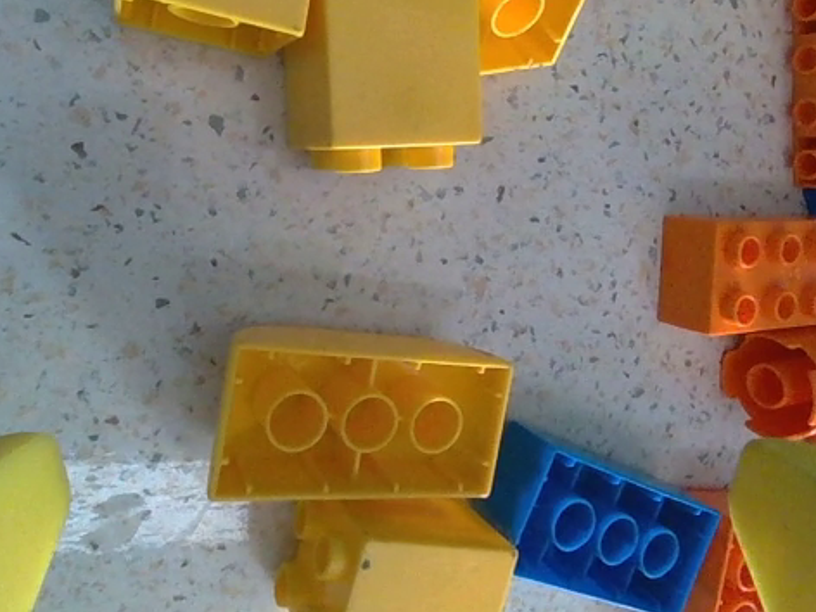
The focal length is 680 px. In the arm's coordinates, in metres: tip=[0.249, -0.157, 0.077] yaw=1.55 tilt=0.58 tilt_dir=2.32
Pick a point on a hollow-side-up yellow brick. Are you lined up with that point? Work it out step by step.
Hollow-side-up yellow brick: pixel (358, 415)
Where the gripper would land: (298, 375)
Offset right in the picture ≈ 0.014 m
Offset up in the picture ≈ -0.011 m
Picture right, in the arm's axes = (cos(yaw), sin(yaw)) = (cos(1.55), sin(1.55)) = (0.021, 1.000)
Picture up, in the arm's axes = (-sin(yaw), cos(yaw)) = (-1.000, 0.021)
Move = offset right × picture right + offset up × picture up = 0.014 × (0.021, 1.000) + (-0.011) × (-1.000, 0.021) = (0.011, 0.014) m
Target = tip + move = (0.249, -0.157) + (0.011, 0.014) = (0.260, -0.143) m
Distance to move = √(0.011² + 0.014²) = 0.018 m
Lined up (within 0.02 m)? 0.018 < 0.02, so yes
